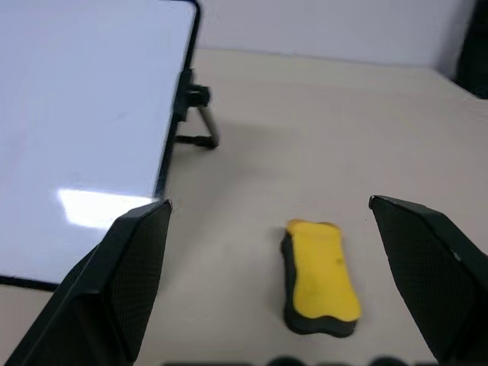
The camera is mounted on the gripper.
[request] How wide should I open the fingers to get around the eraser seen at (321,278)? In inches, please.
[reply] Around 1.7in, I'd say.
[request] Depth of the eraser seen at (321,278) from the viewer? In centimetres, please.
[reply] I'd say 20.0cm.
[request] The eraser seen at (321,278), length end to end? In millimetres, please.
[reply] That's around 78mm.
